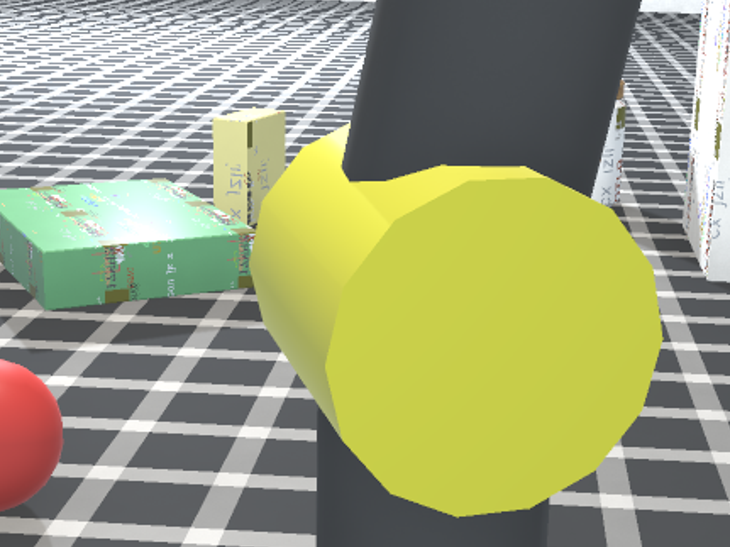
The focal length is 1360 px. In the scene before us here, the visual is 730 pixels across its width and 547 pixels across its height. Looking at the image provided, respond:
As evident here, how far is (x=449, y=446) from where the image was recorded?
31.7 cm

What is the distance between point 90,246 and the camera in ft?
2.707

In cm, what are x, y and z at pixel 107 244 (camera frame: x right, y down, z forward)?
(-15.5, -1.7, 83.0)

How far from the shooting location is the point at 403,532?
34.1 cm

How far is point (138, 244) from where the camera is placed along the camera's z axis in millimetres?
836

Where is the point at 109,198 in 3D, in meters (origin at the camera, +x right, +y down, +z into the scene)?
(-0.177, -0.051, 0.954)

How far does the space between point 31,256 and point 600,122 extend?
1.874ft

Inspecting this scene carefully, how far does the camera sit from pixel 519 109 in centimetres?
31.4

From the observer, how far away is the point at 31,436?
531mm

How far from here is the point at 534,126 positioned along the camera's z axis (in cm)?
31.7

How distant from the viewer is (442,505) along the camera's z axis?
0.321 m

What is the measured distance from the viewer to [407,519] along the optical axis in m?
0.340

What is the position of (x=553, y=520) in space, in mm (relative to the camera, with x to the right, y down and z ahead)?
(77, 101, 553)
